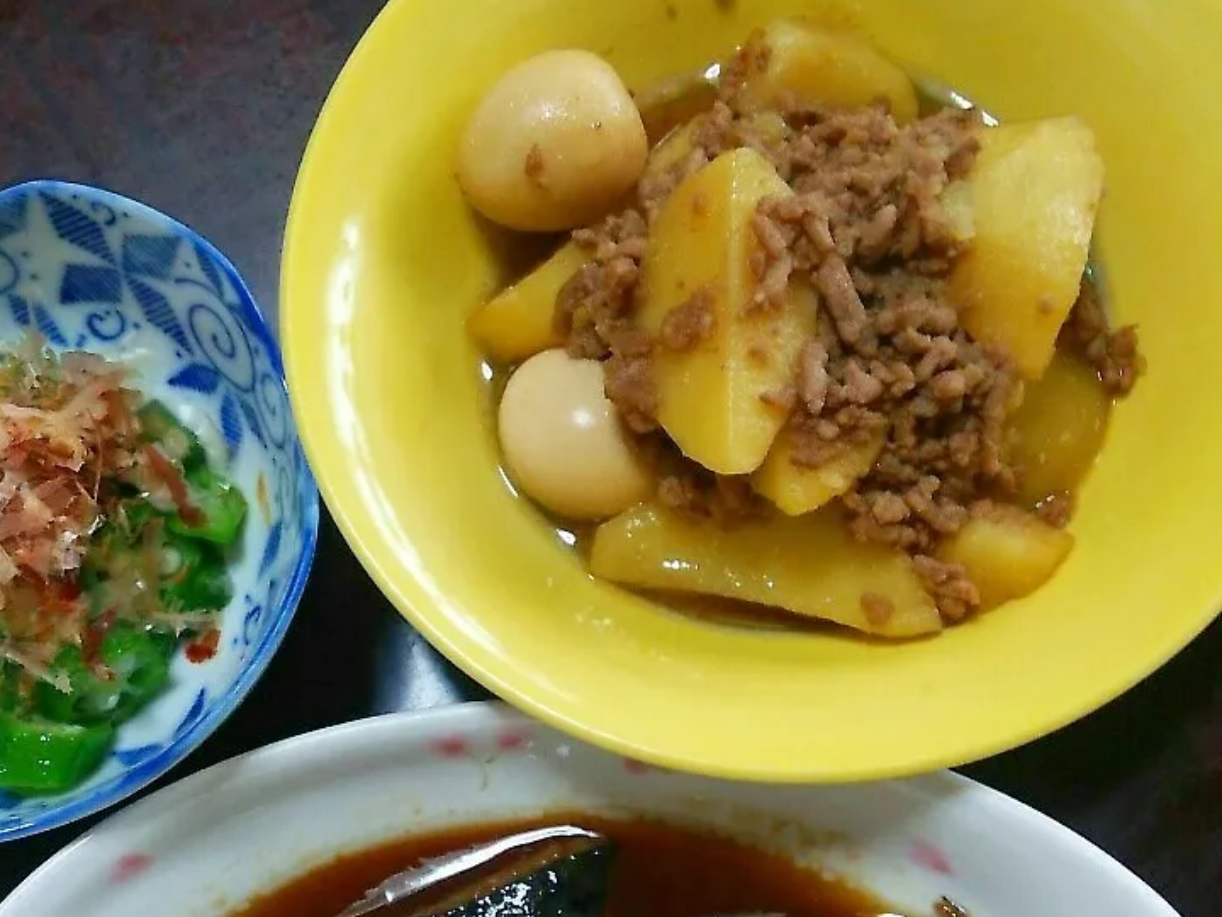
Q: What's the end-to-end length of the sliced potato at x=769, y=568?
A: 2.1 inches or so.
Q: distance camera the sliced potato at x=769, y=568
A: Roughly 11.6 inches.
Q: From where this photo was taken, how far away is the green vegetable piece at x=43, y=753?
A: About 12.8 inches from the camera.
